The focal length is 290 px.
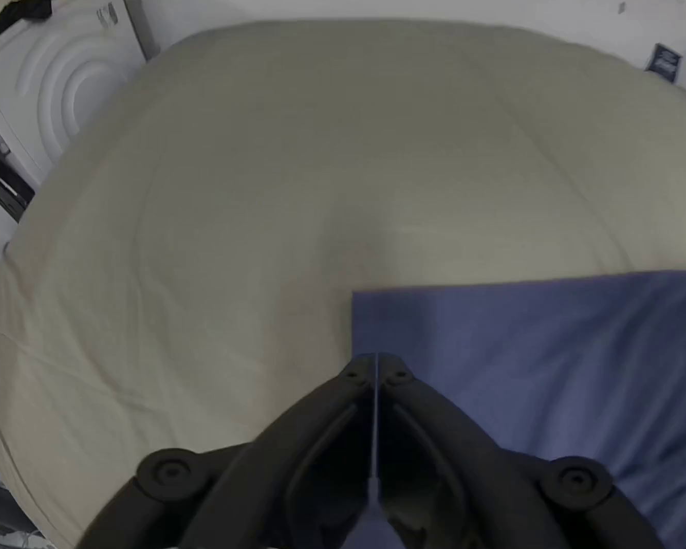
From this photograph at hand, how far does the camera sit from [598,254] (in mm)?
185

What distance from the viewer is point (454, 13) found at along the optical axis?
0.546m

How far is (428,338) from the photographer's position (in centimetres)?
18.0

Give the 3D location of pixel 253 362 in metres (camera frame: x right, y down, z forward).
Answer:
(-0.062, 0.061, 0.190)

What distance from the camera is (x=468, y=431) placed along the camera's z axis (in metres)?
0.064

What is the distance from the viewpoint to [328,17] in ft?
2.039

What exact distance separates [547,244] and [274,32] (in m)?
0.717

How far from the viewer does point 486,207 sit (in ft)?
0.727

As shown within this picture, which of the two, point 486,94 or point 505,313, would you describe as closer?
point 505,313

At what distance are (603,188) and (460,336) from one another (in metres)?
0.238

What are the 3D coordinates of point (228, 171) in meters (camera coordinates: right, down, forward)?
(-0.121, -0.102, 0.276)

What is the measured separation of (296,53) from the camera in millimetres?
419

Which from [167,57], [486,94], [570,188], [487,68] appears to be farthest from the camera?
[167,57]

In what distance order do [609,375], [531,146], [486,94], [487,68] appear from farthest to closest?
[487,68], [486,94], [531,146], [609,375]

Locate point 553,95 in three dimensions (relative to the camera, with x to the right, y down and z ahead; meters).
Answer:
(0.316, -0.265, 0.302)

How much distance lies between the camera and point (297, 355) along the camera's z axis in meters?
0.189

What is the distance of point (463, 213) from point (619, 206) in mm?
187

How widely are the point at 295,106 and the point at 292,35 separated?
35.3 centimetres

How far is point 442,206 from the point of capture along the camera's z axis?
0.227 meters

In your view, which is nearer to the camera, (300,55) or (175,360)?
(175,360)

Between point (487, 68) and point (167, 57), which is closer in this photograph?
point (487, 68)

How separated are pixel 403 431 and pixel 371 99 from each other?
1.155ft

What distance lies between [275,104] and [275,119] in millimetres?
38
